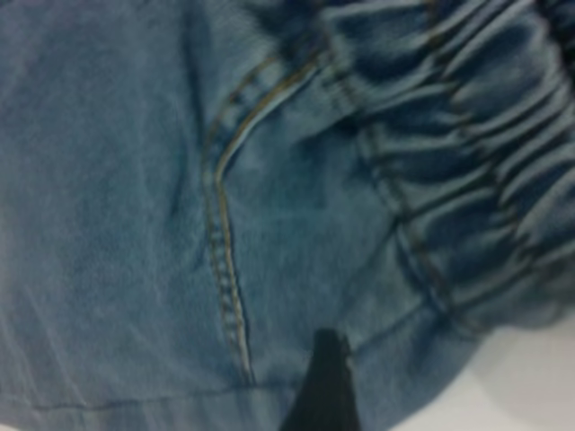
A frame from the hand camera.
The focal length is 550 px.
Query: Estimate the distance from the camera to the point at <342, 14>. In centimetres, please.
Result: 11.7 cm
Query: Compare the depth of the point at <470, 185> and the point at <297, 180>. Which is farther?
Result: the point at <297, 180>
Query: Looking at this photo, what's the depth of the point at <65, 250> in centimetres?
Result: 22.7 cm
